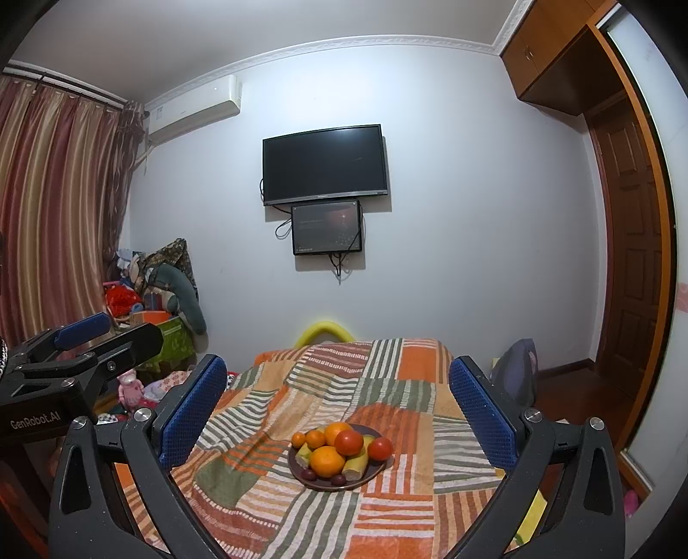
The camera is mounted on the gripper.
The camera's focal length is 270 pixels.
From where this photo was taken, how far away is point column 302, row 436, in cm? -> 46.6
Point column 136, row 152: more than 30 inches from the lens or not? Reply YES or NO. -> YES
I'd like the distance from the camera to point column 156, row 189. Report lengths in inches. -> 65.1
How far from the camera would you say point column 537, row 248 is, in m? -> 1.330
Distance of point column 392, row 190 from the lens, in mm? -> 1431
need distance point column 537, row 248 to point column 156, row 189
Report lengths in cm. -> 277.1
